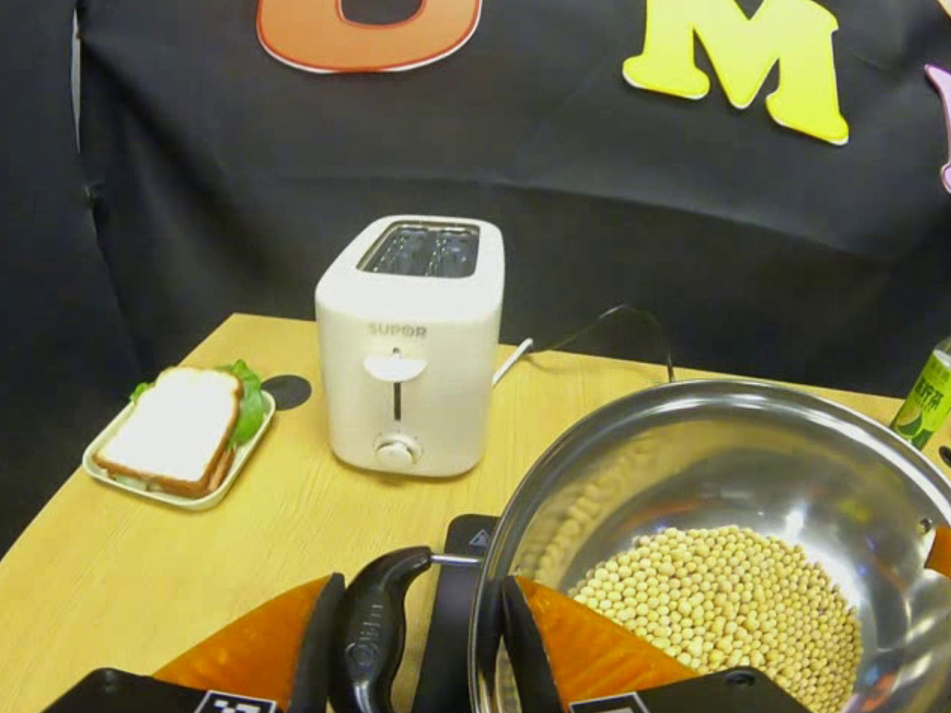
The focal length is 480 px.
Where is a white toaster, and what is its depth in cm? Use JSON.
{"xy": [413, 282], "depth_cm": 27.3}
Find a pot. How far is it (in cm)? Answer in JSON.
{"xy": [701, 455], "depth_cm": 21.3}
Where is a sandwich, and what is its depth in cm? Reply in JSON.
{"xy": [172, 448], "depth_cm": 29.7}
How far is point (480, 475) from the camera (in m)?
0.35
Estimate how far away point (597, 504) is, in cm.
19.9
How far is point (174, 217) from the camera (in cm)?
52.7
